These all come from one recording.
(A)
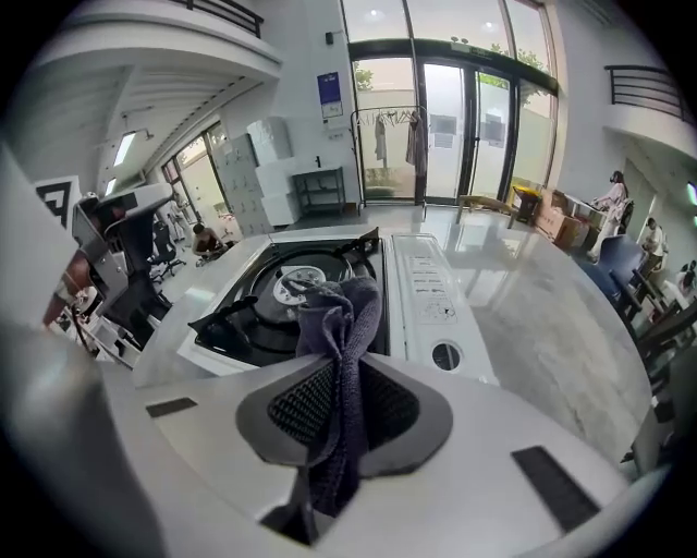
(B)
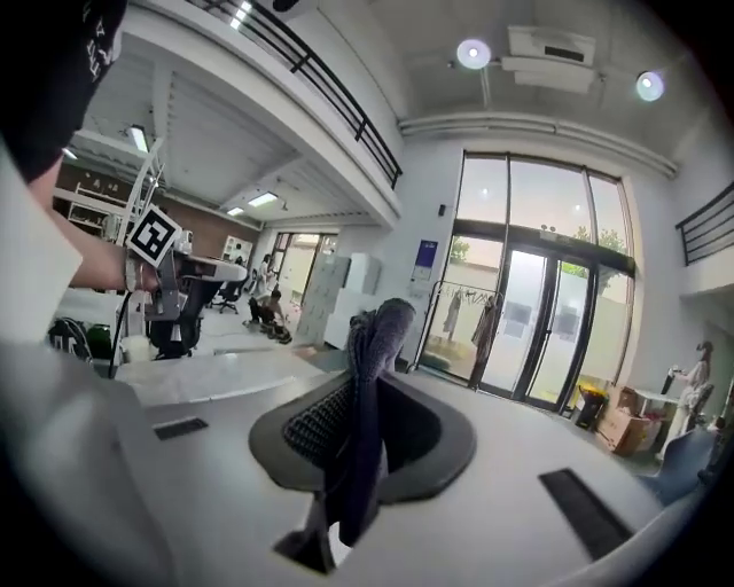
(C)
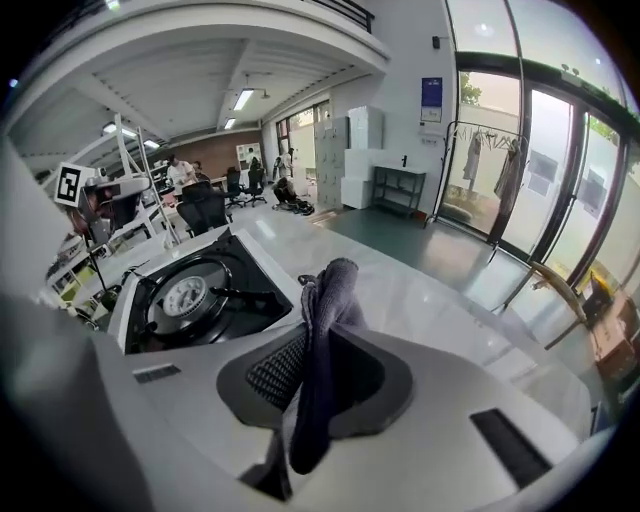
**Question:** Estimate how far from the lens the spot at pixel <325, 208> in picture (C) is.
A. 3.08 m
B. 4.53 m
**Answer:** A

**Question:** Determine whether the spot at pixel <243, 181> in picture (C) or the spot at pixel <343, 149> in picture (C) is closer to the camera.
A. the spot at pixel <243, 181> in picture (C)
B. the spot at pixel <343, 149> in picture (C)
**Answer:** B

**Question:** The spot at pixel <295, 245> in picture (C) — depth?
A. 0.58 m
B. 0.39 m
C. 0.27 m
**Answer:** B

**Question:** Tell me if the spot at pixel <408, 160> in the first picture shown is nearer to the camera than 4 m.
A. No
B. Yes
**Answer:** B

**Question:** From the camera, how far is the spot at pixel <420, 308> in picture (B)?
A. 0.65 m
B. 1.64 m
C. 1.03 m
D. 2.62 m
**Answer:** D

